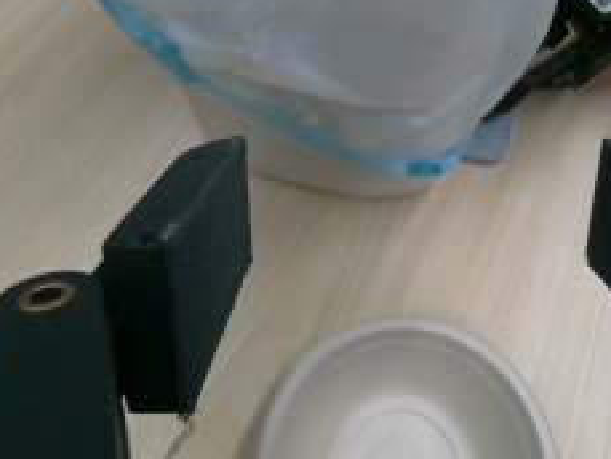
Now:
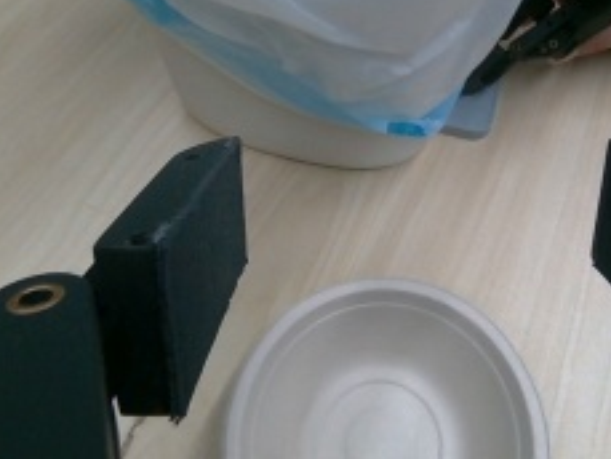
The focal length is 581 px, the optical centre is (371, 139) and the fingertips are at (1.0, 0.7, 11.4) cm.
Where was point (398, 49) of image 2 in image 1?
[417, 105]
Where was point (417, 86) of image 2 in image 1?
[435, 133]
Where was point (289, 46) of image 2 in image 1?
[311, 105]
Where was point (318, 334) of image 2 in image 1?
[340, 372]
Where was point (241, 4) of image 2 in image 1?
[267, 78]
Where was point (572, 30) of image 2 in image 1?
[587, 63]
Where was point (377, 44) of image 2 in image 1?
[397, 103]
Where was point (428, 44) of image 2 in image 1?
[445, 98]
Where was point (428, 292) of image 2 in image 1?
[442, 330]
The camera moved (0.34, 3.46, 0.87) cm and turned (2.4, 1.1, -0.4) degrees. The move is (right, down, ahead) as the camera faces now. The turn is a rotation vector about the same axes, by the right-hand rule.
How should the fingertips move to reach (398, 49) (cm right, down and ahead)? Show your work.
Same point in image 1: (417, 105)
Lens distortion: small
Without the rotation = (417, 105) rotated by (-2.4, -1.1, 0.4) degrees = (406, 130)
Disparity in y = 130 - 49 = 81 px
Pixels from centre = 130 - 139 = -9 px
Depth = (focal length · move down - pixels from centre · move ahead) / disparity = (581 · 3.46 - (-9) · 0.87) / 81 = (2010.26 - (-7.83)) / 81 = 2018.09 / 81 = 24.9 cm
Right of the camera = (x - centre x) · depth / focal length = (398 - 371) · 24.9 / 581 = 1.2 cm
Down from the camera = (y - centre y) · depth / focal length = (49 - 139) · 24.9 / 581 = -3.9 cm
Offset = (right, down, depth) - fingertips = (1.2, -3.9, 24.9) - (1.0, 0.7, 11.4) = (0.2, -4.6, 13.5) cm
Between the fingers? no
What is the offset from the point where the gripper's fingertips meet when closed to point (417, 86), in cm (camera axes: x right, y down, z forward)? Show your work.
Same point in image 1: (435, 133)
Lens distortion: small
Without the rotation = (435, 133) rotated by (-2.4, -1.1, 0.4) degrees = (424, 158)
Disparity in y = 158 - 86 = 72 px
Pixels from centre = 158 - 139 = 19 px
Depth = (focal length · move down - pixels from centre · move ahead) / disparity = (581 · 3.46 - 19 · 0.87) / 72 = (2010.26 - 16.53) / 72 = 1993.73 / 72 = 27.7 cm
Right of the camera = (x - centre x) · depth / focal length = (417 - 371) · 27.7 / 581 = 2.2 cm
Down from the camera = (y - centre y) · depth / focal length = (86 - 139) · 27.7 / 581 = -2.5 cm
Offset = (right, down, depth) - fingertips = (2.2, -2.5, 27.7) - (1.0, 0.7, 11.4) = (1.2, -3.2, 16.3) cm
Between the fingers? no
